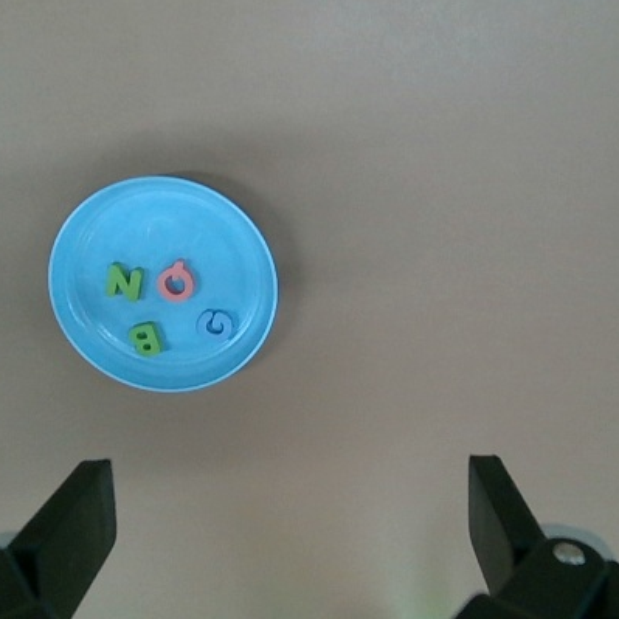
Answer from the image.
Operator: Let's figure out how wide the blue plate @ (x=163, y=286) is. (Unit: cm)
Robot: 19.7 cm.
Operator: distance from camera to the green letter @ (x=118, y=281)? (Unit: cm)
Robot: 53.3 cm.
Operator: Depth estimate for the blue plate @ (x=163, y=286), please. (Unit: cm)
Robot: 53.4 cm.
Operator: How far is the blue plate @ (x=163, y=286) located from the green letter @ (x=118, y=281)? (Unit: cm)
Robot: 4.0 cm.
